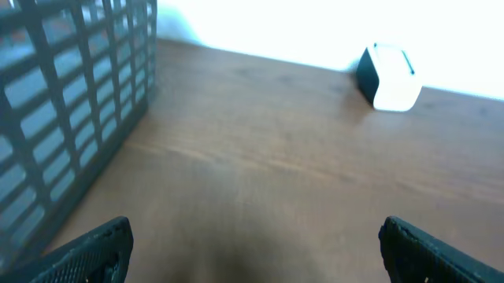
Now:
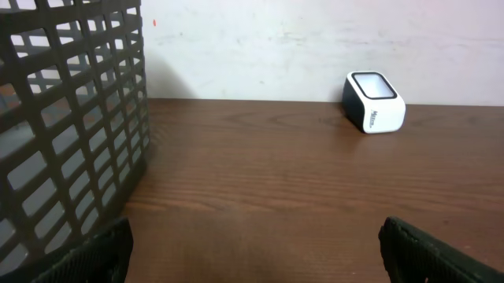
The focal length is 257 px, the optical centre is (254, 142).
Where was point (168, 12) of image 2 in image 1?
out of view
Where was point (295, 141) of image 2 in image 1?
[303, 106]
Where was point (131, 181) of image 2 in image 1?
[131, 120]
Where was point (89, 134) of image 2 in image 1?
[93, 61]
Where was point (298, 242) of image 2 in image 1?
[293, 204]
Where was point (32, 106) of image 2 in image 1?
[33, 14]
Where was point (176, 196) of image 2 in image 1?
[176, 142]
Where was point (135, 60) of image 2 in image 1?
out of view
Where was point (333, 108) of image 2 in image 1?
[346, 77]
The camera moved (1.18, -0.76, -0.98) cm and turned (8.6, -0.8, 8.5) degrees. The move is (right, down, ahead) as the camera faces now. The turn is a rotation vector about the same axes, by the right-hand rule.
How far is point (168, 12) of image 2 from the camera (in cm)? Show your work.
Match in image 1: out of view, so can't triangulate
Estimated depth ≈ 51.7 cm
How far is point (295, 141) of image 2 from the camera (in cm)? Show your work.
Match in image 1: (303, 106)
Lens distortion: small
Without the rotation = (303, 106) rotated by (-8.6, 0.8, -8.5) degrees = (303, 138)
Parallax in x = 303 − 295 = 8 px, too small to triangulate
Estimated depth ≈ 46.8 cm
